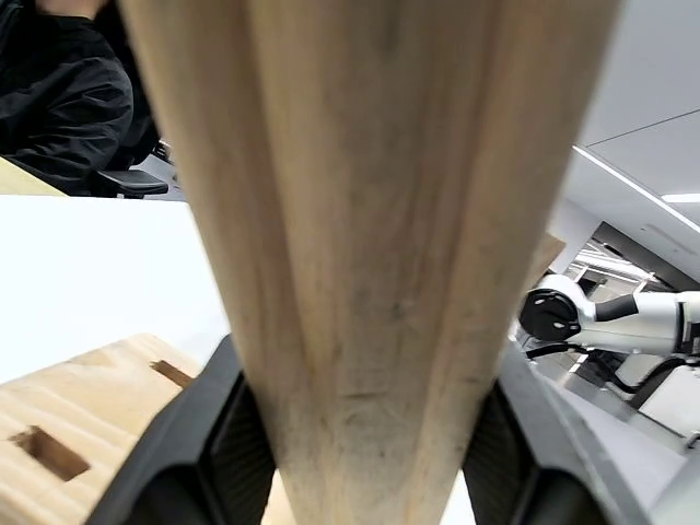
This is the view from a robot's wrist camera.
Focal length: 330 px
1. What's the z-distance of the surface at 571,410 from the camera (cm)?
Maybe 5.8 cm.
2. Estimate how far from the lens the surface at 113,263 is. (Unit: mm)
Approximately 377 mm.
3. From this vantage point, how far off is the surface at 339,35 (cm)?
About 3.2 cm.
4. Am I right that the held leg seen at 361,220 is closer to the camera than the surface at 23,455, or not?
yes
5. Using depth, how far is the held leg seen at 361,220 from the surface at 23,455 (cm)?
roughly 21.4 cm
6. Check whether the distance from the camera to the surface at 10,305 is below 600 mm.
yes
